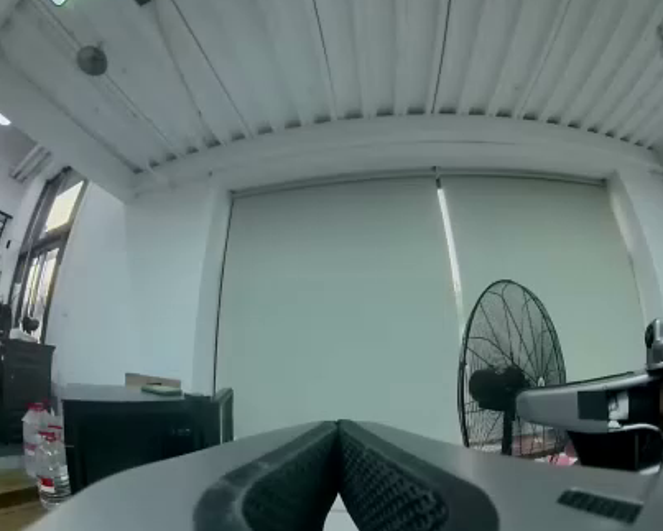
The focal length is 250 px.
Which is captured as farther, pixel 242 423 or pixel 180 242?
pixel 180 242

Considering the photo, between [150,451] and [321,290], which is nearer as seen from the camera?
[150,451]

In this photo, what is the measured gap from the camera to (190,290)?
179.7cm

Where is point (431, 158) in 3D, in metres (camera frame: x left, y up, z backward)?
(-0.849, 0.938, -2.015)

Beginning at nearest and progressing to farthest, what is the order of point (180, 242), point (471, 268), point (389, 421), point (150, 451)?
point (150, 451)
point (389, 421)
point (471, 268)
point (180, 242)

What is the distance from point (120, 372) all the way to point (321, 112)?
2.796 metres

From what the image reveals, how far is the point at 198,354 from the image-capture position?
1.642 metres

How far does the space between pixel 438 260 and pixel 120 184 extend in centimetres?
320.4

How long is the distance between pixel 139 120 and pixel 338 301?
2.371 m

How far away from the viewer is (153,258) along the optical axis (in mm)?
1992

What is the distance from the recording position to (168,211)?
217.0 cm

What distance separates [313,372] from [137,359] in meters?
1.481

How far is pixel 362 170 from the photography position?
2.170m

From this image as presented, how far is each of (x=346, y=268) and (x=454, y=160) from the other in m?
1.348

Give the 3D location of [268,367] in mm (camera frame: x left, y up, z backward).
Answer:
(470, -747, -1716)

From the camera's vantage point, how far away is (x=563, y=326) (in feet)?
4.715

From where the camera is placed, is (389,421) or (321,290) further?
(321,290)

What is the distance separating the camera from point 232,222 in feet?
7.367

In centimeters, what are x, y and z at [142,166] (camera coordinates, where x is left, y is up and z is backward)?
(206.0, 114.0, -234.1)

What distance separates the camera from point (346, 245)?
195.4 cm

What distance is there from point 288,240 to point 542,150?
2.338 meters

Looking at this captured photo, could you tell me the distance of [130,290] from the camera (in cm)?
192.7

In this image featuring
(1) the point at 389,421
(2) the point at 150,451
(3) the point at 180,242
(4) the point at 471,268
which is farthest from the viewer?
(3) the point at 180,242
